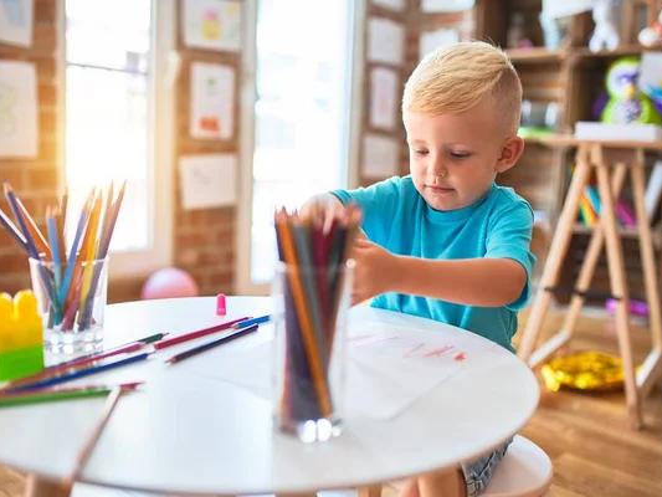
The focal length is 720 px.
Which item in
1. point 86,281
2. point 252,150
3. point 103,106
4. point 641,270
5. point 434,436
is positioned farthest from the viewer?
point 641,270

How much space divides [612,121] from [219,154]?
1786 mm

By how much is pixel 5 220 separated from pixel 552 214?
9.97 feet

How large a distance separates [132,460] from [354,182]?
3079 millimetres

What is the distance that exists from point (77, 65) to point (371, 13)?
164 centimetres

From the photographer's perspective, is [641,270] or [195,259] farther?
[641,270]

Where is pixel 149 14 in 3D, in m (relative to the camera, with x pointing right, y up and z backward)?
(-0.64, 0.82, -2.53)

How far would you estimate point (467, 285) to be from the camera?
2.90 ft

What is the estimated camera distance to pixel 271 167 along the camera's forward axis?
3.13m

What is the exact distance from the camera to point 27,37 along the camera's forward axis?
7.06 ft

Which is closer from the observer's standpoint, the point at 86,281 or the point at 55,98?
the point at 86,281

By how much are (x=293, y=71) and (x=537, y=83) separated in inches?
53.0

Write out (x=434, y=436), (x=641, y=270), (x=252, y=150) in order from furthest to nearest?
(x=641, y=270)
(x=252, y=150)
(x=434, y=436)

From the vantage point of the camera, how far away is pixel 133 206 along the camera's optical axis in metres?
2.58

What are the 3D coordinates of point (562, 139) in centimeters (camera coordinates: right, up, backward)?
(70, 33, -218)

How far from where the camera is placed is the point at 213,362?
783 millimetres

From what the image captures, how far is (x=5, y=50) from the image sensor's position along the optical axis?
2.11 m

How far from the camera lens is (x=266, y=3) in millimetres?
2997

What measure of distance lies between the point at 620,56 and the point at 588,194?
1145 mm

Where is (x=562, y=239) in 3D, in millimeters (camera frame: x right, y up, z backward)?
(679, 27, -2114)

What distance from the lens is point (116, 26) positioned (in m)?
2.45

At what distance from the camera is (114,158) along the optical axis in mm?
2505

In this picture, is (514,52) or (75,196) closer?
(75,196)
